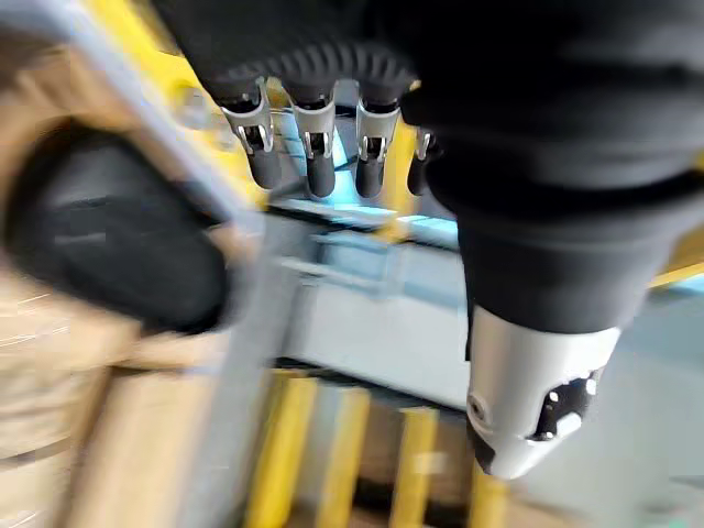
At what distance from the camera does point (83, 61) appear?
Roughly 19.8 cm.
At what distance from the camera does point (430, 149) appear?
Roughly 13.3 cm.
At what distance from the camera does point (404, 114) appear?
Roughly 6.4 cm.
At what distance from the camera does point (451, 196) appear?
Roughly 6.2 cm.
